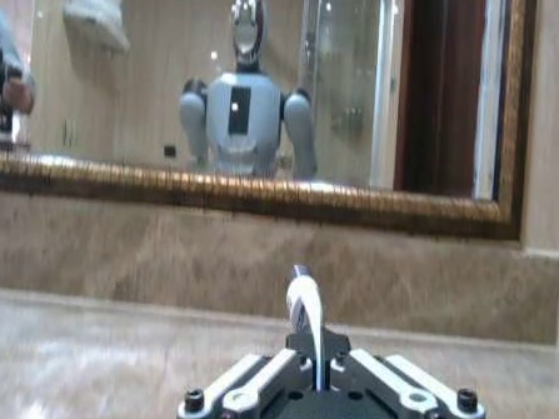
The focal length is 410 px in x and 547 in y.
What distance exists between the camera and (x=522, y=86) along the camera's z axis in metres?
0.664

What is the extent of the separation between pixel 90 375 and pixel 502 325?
0.625 m

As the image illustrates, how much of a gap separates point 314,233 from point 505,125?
0.344 meters

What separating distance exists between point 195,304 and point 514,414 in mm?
480

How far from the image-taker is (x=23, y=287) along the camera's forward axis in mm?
709

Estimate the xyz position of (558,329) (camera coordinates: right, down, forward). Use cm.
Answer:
(47.5, 15.3, 67.1)

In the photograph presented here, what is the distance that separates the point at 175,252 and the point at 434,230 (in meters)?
0.438

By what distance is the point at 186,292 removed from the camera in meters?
0.697

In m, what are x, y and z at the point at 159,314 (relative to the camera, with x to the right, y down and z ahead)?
(-0.197, 0.130, 0.680)

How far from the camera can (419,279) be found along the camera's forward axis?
26.77 inches

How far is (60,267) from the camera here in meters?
0.706

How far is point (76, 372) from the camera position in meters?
0.461

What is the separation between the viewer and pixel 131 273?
27.59 inches

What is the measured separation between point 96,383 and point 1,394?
0.274 ft

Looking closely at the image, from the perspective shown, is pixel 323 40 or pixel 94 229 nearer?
pixel 323 40

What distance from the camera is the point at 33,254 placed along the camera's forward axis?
70.8cm

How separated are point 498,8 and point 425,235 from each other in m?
0.312

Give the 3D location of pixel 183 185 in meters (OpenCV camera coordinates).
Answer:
(-0.159, -0.029, 0.684)

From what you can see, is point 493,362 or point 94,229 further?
point 94,229

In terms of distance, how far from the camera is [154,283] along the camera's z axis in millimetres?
699

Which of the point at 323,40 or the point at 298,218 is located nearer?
the point at 323,40
